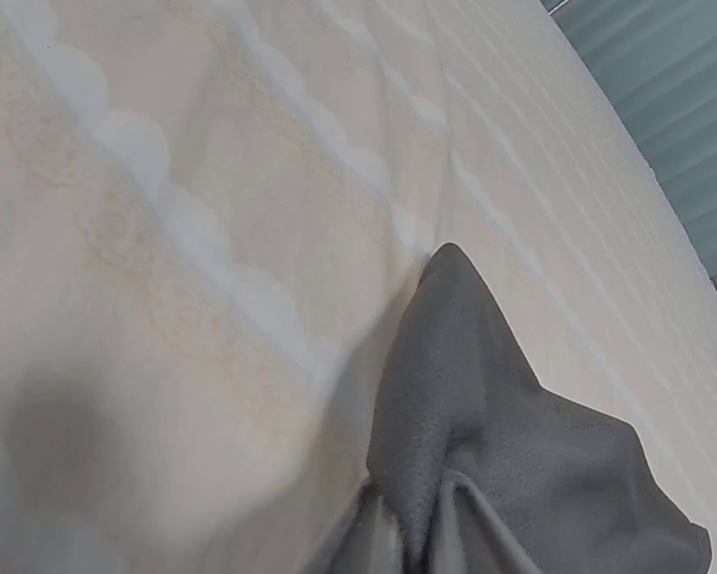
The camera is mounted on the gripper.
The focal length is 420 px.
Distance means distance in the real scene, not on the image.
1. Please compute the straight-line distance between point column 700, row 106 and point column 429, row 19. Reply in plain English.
The distance separating point column 700, row 106 and point column 429, row 19 is roughly 148.9 cm.
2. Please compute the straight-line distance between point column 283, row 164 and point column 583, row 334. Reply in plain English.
The distance separating point column 283, row 164 and point column 583, row 334 is roughly 21.8 cm.
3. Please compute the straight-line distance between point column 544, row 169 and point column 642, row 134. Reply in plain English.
The distance separating point column 544, row 169 and point column 642, row 134 is roughly 141.2 cm.
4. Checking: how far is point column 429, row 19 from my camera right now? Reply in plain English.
As far as I can tell, point column 429, row 19 is 29.1 cm from the camera.
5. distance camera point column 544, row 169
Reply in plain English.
The depth of point column 544, row 169 is 32.1 cm.
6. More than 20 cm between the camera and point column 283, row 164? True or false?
false
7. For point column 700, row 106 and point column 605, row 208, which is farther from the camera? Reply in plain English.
Looking at point column 700, row 106 and point column 605, row 208, the one further back is point column 700, row 106.
